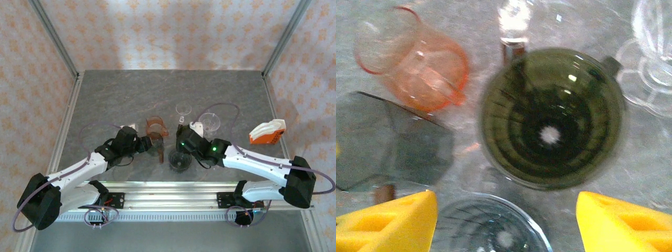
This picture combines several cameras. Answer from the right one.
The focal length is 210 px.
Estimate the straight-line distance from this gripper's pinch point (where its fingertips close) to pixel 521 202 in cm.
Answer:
13.2

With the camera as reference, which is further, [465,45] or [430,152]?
[465,45]

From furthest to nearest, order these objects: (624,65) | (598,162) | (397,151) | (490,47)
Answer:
(490,47) → (624,65) → (397,151) → (598,162)

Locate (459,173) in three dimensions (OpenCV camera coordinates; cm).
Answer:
(-5.4, 5.7, 23.9)

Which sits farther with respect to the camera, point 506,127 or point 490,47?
point 490,47

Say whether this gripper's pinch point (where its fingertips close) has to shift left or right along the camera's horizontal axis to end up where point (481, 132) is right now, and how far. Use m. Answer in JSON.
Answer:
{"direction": "left", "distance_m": 0.018}

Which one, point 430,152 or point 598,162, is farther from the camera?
point 430,152

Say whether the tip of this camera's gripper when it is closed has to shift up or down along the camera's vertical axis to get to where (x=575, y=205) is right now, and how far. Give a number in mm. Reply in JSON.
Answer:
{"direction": "down", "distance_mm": 45}

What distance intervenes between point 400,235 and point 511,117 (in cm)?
12.5

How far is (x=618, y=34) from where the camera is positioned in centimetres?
23.3

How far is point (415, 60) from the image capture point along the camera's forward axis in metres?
0.19

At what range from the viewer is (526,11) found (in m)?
0.14

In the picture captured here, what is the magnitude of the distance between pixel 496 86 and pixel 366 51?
0.15 metres

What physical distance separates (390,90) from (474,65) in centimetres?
12.9

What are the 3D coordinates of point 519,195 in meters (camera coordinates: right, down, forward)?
(0.014, 0.076, 0.218)

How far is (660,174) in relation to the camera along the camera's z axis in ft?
0.63

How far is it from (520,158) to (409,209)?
94 millimetres

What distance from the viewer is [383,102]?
168 mm

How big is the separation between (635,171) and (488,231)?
0.520ft

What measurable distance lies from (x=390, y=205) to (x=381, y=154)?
10.3 centimetres

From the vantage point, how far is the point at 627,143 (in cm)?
20.5

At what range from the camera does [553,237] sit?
0.20 m

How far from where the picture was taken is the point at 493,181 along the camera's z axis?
0.746 ft

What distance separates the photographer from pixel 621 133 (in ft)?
0.45

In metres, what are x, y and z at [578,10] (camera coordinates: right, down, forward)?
(0.090, -0.141, 0.251)

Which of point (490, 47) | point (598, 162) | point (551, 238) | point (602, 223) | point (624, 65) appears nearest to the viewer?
point (602, 223)

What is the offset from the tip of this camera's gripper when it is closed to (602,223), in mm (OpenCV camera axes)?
(33, -1, -23)
